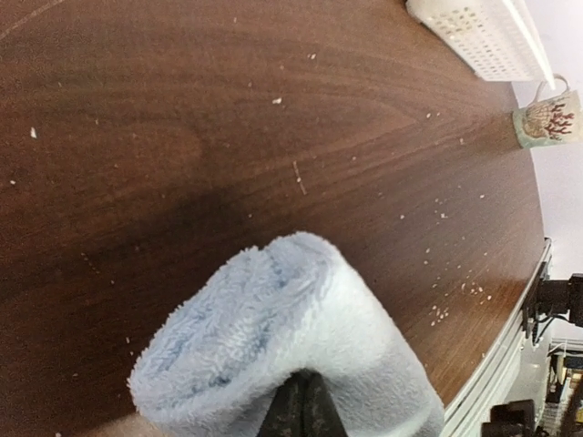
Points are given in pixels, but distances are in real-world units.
The straight-line distance between the spot at pixel 56,285 and the spot at pixel 509,201 is 0.489 m.
The distance from the spot at pixel 94,240 to the spot at pixel 79,212 is 0.013 m.
As the crow flies, the spot at pixel 219,106 to the spot at pixel 183,195 is 0.048 m.
The distance between the camera and the spot at pixel 509,201 comes out to 0.371 m.
From where the picture was taken, the spot at pixel 444,368 is about 0.239 m away.
Relative to the camera, the spot at pixel 56,285 sits at a depth of 0.092 m.
Out of the spot at pixel 94,240 and the spot at pixel 183,195, closest to the camera is the spot at pixel 94,240.
